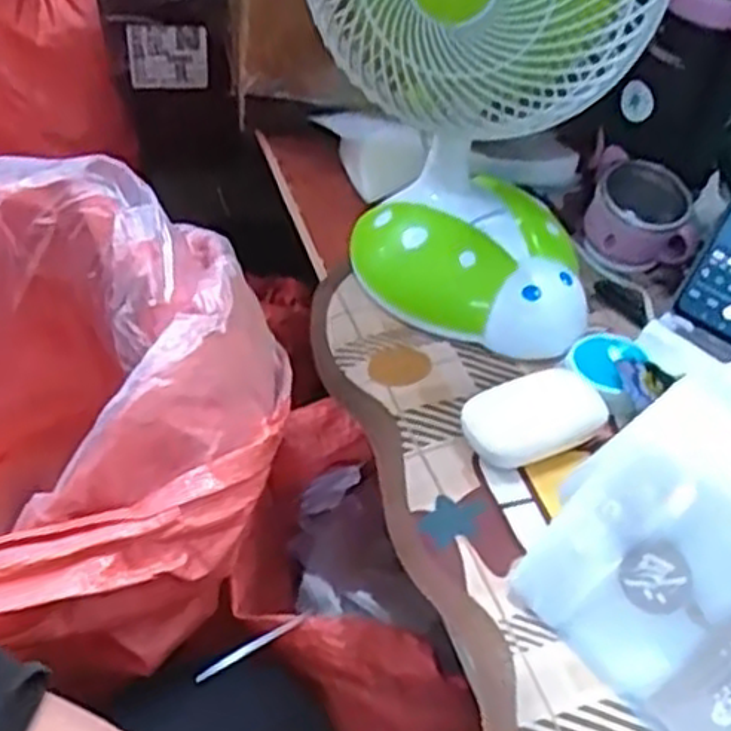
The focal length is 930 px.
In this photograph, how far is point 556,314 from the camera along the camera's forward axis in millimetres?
660

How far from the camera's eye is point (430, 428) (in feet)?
2.010

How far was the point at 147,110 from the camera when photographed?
987 millimetres

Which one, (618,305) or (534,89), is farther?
(618,305)

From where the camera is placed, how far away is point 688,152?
79.8cm

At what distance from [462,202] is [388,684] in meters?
0.349

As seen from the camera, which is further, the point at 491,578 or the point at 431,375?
the point at 431,375

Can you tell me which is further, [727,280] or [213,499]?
[727,280]

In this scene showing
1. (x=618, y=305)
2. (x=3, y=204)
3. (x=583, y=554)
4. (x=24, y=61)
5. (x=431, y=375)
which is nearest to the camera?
(x=583, y=554)

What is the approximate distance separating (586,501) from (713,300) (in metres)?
0.227

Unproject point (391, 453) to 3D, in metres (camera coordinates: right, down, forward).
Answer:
(0.017, 0.058, 0.607)

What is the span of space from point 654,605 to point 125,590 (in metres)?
0.287

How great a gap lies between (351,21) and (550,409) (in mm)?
269

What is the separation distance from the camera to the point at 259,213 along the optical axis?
1.557 m

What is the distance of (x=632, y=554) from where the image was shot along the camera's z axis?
500 mm

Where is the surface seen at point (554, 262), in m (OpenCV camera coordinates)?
(0.133, -0.072, 0.674)

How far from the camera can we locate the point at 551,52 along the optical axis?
0.553m

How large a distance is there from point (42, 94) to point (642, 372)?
0.715m

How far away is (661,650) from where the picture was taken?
1.602 ft

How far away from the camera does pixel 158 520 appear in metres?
0.522

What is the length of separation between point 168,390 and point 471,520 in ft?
0.647

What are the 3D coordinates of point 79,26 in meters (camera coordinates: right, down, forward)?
(-0.289, -0.341, 0.950)

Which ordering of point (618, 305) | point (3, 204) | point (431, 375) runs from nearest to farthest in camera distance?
point (3, 204) < point (431, 375) < point (618, 305)
